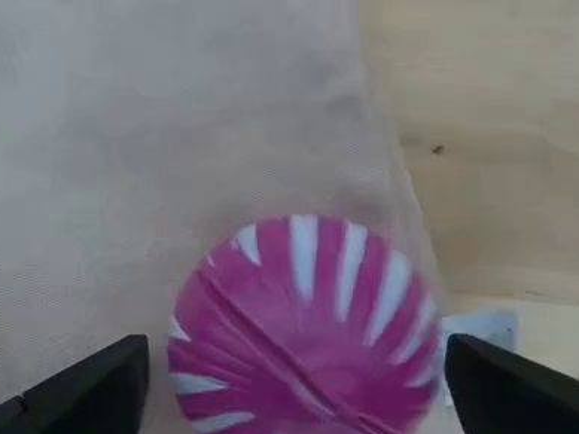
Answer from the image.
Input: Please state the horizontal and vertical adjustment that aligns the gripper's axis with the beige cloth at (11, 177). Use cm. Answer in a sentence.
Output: Aligning the claw with the beige cloth at (11, 177) in the tool frame takes 6.9 centimetres left and 3.6 centimetres up.
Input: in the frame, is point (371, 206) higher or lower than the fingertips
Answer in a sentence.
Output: In the frame, point (371, 206) appears higher than the fingertips.
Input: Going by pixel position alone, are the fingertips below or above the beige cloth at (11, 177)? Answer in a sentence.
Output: The fingertips appear below the beige cloth at (11, 177) in the picture.
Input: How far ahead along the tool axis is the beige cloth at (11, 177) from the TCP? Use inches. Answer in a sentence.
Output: The gripper's remaining advance to be level with the beige cloth at (11, 177) is 0.7 inches.
